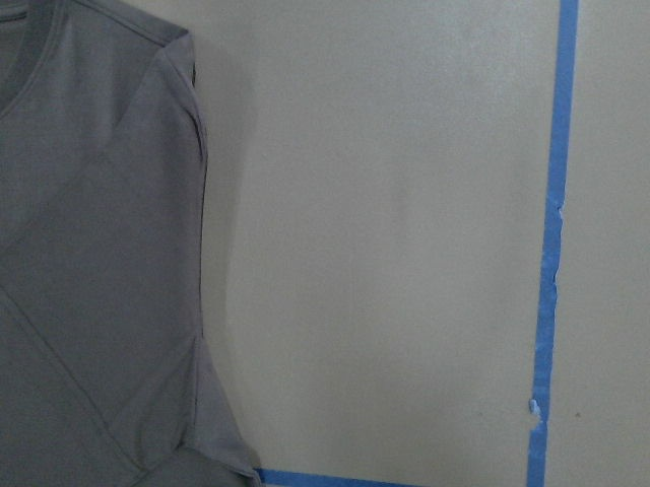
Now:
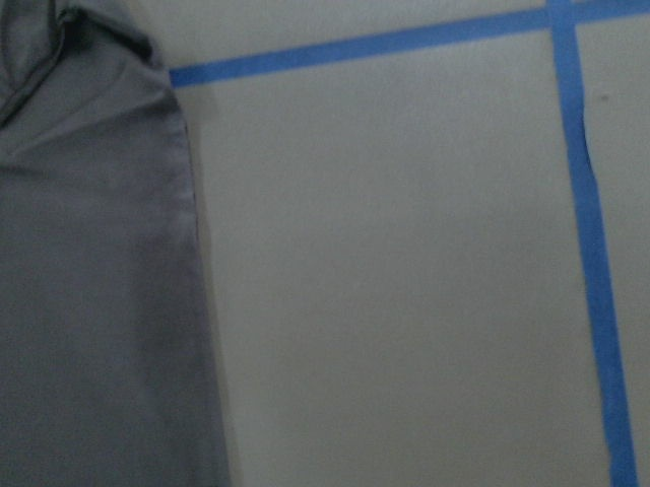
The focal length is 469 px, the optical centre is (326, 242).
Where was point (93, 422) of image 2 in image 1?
out of view
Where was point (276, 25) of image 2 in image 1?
[335, 462]
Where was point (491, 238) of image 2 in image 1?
out of view
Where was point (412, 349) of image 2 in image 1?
out of view
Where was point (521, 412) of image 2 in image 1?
out of view
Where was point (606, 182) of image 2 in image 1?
out of view
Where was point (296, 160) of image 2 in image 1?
out of view
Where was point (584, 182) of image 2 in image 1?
out of view
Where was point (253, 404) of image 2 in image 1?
out of view
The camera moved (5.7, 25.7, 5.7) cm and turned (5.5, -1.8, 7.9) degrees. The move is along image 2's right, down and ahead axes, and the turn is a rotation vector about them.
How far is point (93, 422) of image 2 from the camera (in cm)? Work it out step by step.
Match in image 1: out of view, so can't triangulate
Estimated depth ≈ 21.3 cm
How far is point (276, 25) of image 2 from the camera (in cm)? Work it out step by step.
Match in image 1: (335, 462)
Lens distortion: small
Without the rotation = (335, 462) rotated by (-5.5, 1.8, -7.9) degrees = (386, 515)
Disparity in y = 515 - 25 = 490 px
Pixels from centre = 515 - 242 = 273 px
Depth = (focal length × move down - pixels from centre × move ahead) / disparity = (469 × 25.7 - 273 × 5.7) / 490 = (12053.3 - 1556.1) / 490 = 10497.2 / 490 = 21.4 cm
